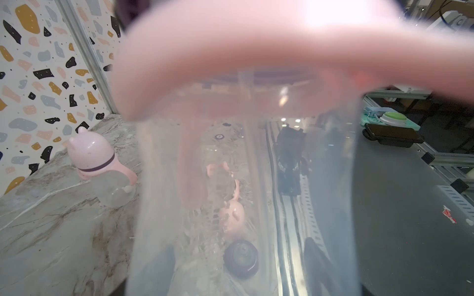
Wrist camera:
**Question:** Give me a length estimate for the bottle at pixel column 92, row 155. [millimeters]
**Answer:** I make the bottle at pixel column 92, row 155 about 189 millimeters.

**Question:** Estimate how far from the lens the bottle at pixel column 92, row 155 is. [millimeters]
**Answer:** The depth is 318 millimeters.

